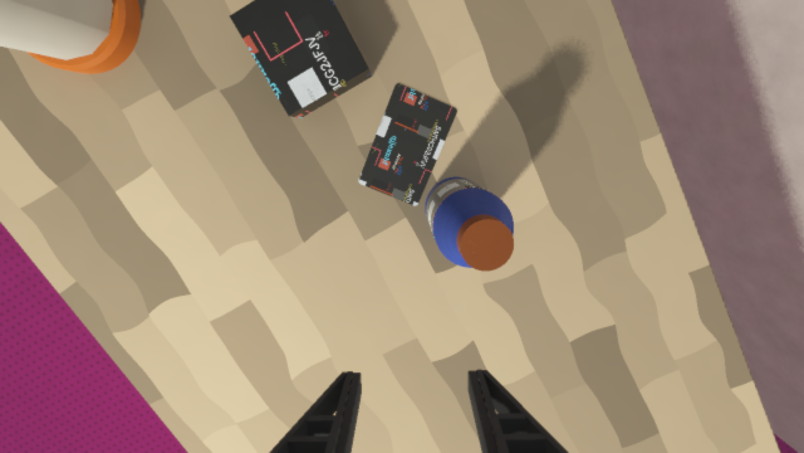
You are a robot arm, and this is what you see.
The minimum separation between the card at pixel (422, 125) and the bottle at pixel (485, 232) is 0.005m.
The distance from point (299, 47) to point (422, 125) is 0.107m.
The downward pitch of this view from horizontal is 77°.
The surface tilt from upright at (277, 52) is 90°.
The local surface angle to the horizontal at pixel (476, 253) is 0°.
